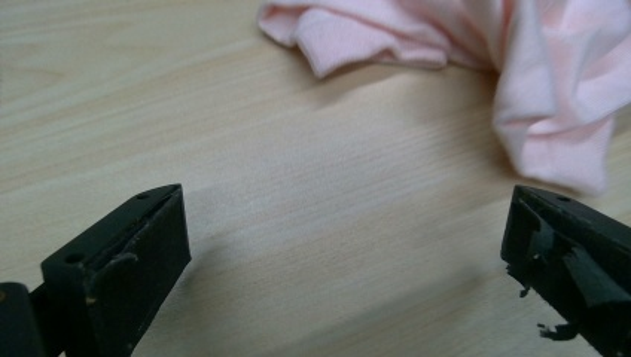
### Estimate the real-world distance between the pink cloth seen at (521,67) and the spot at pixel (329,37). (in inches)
2.6

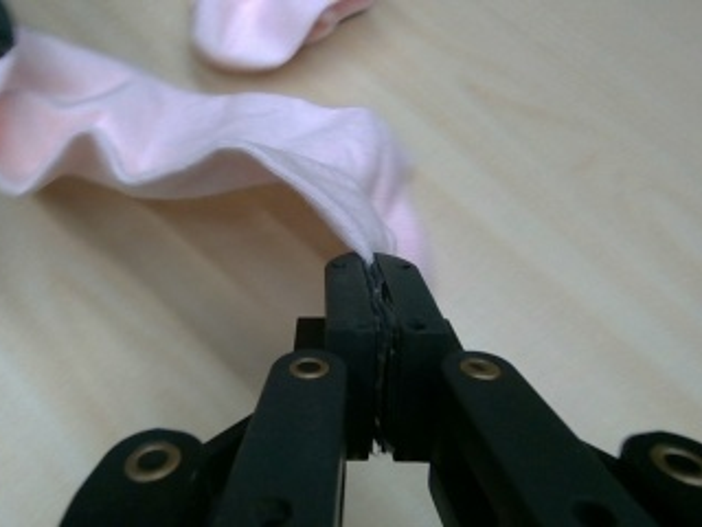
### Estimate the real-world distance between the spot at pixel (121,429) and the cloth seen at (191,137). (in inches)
3.7

